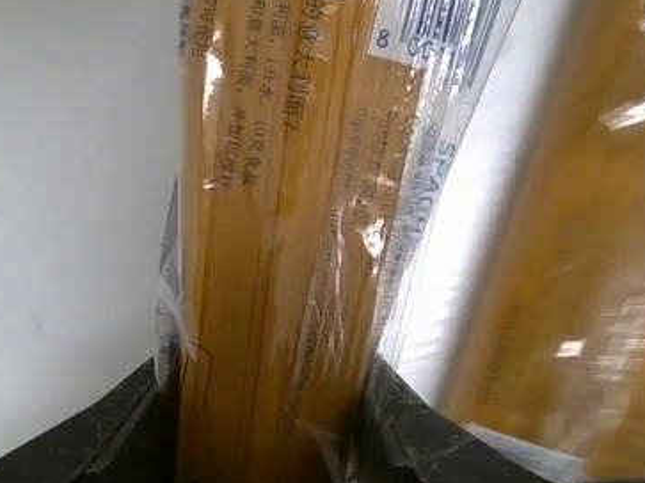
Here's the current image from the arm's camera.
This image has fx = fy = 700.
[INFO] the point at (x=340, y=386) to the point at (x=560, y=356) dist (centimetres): 12.6
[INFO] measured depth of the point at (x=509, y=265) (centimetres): 21.7
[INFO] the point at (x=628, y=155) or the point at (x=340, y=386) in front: point at (x=340, y=386)
